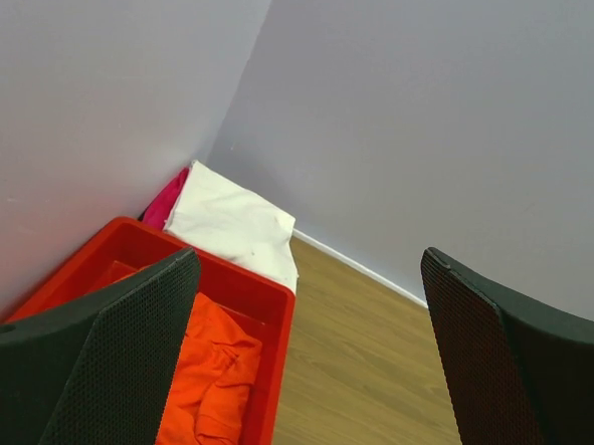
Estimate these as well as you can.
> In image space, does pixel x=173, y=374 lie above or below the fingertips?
below
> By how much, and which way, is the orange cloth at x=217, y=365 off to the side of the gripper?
left 136 millimetres
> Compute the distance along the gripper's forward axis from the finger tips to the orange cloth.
94 millimetres
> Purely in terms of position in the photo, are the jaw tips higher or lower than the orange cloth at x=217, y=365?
higher
